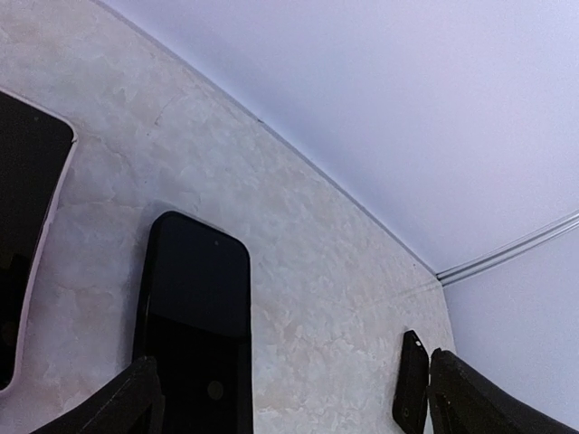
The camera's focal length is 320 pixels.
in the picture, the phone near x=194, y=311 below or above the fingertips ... above
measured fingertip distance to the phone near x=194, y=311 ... 9.7 centimetres
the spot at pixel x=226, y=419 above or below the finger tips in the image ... below
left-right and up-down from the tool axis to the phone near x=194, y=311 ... left: 5.7 centimetres, down: 3.8 centimetres
